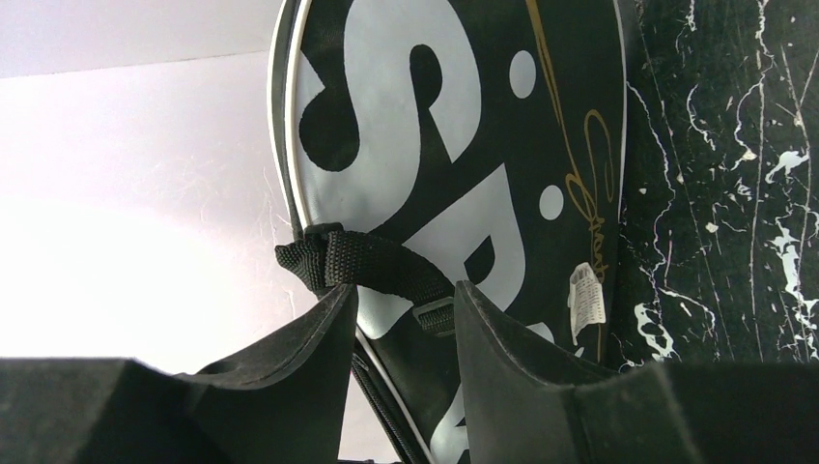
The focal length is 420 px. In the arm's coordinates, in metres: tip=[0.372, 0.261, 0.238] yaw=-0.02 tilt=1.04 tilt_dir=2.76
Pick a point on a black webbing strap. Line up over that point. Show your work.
Black webbing strap: at (336, 256)
Spot straight below the gripper: (719, 168)
Gap right in the picture ≈ -0.018 m
Gap up in the picture ≈ 0.011 m (measured parallel to the ground, though from here the point appears below the landing spot)
Picture right, in the arm's axes = (cos(yaw), sin(yaw)) = (cos(-0.02), sin(-0.02)) = (1.000, -0.020)
Picture up, in the arm's axes = (-sin(yaw), cos(yaw)) = (0.020, 1.000)
Move = gap right × picture right + gap up × picture up = -0.018 × (1.000, -0.020) + 0.011 × (0.020, 1.000) = (-0.018, 0.011) m
New position = tip + move = (0.372, 0.261) + (-0.018, 0.011) = (0.354, 0.272) m
Length of the move = √((-0.018)² + 0.011²) = 0.021 m
Lined up before moving (within 0.02 m)? 0.021 ≥ 0.02, so no
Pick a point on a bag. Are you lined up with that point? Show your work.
Bag: at (447, 101)
Spot straight below the gripper: (719, 168)
Gap right in the picture ≈ -0.045 m
Gap up in the picture ≈ 0.051 m
Picture right, in the arm's axes = (cos(yaw), sin(yaw)) = (cos(-0.02), sin(-0.02)) = (1.000, -0.020)
Picture up, in the arm's axes = (-sin(yaw), cos(yaw)) = (0.020, 1.000)
Move = gap right × picture right + gap up × picture up = -0.045 × (1.000, -0.020) + 0.051 × (0.020, 1.000) = (-0.044, 0.052) m
New position = tip + move = (0.372, 0.261) + (-0.044, 0.052) = (0.328, 0.313) m
Length of the move = √((-0.044)² + 0.052²) = 0.068 m
Lined up (within 0.02 m)? 0.068 ≥ 0.02, so no
